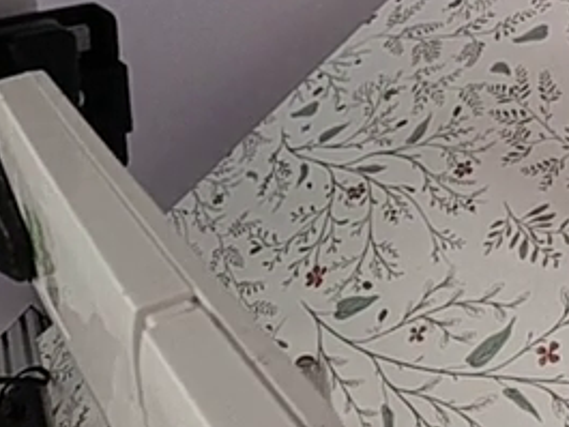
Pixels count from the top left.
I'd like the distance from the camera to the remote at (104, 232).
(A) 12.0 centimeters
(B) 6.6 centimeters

(A)

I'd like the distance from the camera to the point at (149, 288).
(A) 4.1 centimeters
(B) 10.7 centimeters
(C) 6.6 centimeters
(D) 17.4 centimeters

(B)

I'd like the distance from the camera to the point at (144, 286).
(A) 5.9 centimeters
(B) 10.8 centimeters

(B)

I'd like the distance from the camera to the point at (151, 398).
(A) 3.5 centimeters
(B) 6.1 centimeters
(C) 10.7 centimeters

(C)

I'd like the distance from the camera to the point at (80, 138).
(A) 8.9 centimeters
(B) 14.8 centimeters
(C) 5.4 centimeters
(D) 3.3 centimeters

(B)

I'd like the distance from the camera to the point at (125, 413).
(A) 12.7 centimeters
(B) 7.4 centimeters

(A)

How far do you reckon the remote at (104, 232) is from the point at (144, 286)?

1.7 centimeters

